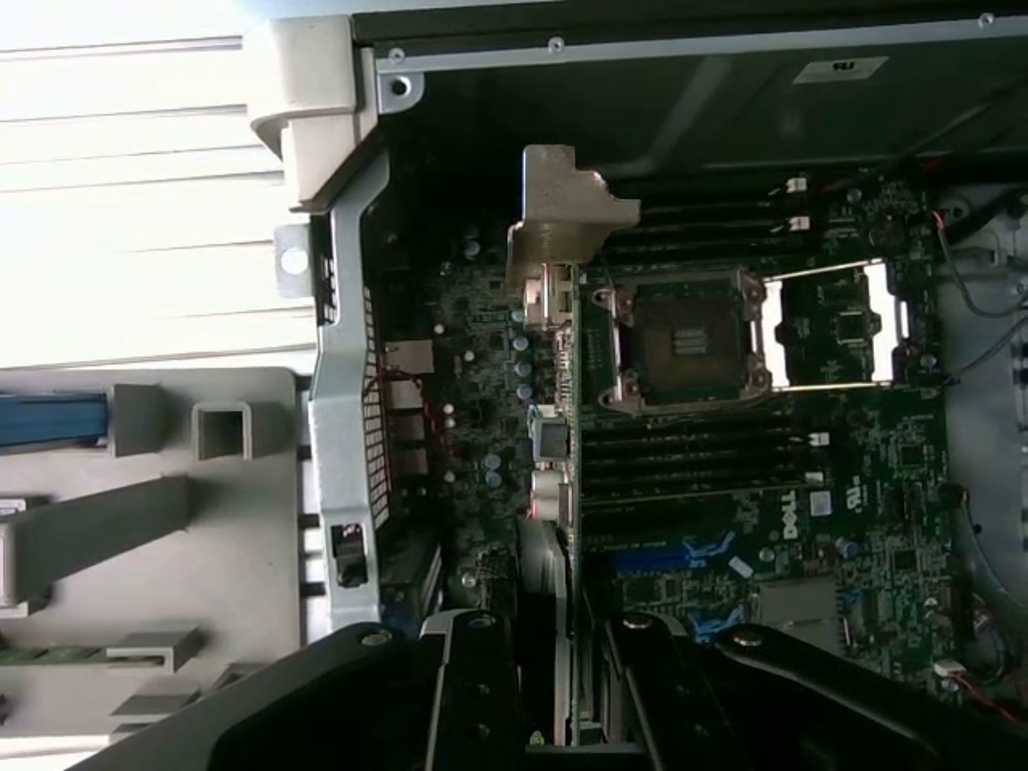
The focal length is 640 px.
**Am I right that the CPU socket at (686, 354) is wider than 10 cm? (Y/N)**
N.

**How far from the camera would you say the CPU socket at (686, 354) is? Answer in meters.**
0.345 m, roughly.

